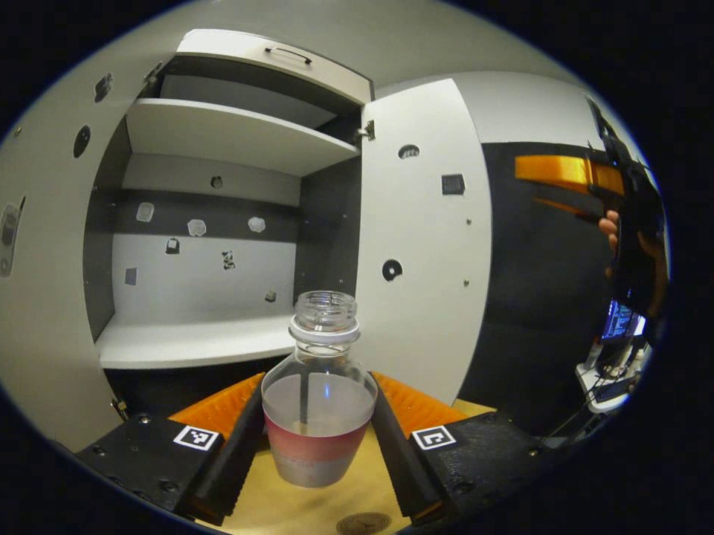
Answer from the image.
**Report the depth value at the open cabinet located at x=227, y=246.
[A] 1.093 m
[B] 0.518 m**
B

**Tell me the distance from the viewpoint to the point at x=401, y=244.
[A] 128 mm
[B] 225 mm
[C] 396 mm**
C

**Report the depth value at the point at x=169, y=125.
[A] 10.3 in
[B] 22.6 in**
A

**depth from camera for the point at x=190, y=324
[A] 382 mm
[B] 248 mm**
A

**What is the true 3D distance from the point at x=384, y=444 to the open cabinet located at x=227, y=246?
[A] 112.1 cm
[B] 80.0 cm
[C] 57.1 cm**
C

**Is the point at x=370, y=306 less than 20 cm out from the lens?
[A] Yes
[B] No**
B

